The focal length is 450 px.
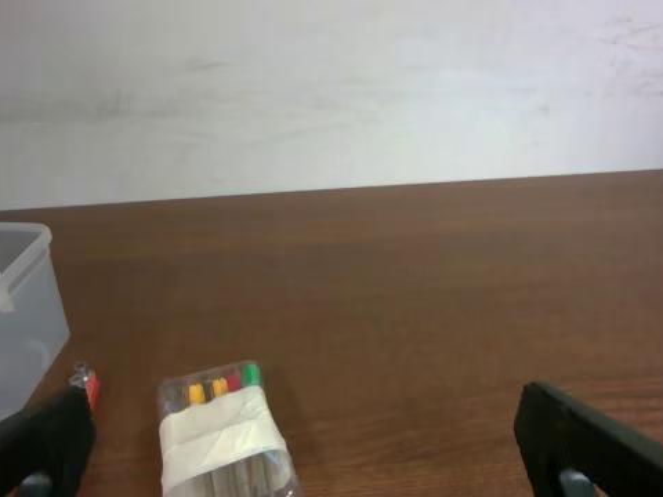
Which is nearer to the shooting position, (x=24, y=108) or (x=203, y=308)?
(x=203, y=308)

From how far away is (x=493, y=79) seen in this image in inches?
23.51

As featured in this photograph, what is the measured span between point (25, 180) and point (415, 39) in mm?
534

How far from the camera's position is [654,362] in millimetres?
346

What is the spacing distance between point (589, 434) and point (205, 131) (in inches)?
22.39

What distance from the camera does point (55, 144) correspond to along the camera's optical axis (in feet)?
1.814

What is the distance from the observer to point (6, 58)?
502 mm

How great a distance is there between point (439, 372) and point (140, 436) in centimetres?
21.3

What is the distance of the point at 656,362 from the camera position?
1.136 ft

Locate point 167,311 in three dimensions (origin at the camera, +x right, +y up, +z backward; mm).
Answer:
(-147, -56, -396)

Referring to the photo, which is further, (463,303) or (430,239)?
(430,239)

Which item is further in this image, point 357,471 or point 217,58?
point 217,58

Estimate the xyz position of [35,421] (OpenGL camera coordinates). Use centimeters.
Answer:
(-5.1, -3.0, -7.4)

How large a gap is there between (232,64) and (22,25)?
239 millimetres

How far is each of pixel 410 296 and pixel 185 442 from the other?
24.2cm

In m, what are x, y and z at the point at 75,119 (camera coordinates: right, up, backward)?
(-0.321, 0.162, -0.542)

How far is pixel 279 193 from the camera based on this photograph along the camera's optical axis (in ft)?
2.032

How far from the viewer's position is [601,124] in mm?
654

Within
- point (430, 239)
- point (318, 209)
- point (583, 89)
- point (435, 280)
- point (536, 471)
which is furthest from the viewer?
point (583, 89)

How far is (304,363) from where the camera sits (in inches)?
13.44

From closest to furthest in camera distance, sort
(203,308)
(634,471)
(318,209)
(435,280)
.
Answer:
1. (634,471)
2. (203,308)
3. (435,280)
4. (318,209)

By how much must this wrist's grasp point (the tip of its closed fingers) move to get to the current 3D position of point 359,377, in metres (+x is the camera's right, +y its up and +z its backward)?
(0.026, -0.061, -0.236)

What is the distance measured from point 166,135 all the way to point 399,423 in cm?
45.5

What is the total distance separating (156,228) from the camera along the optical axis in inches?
21.04

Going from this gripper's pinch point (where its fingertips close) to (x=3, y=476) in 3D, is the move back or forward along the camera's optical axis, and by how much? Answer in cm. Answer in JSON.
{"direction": "back", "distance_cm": 2.9}

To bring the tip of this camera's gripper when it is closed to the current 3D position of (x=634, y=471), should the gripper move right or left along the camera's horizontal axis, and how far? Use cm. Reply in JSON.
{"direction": "right", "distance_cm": 4.9}

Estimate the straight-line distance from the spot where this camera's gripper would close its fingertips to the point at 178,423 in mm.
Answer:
195
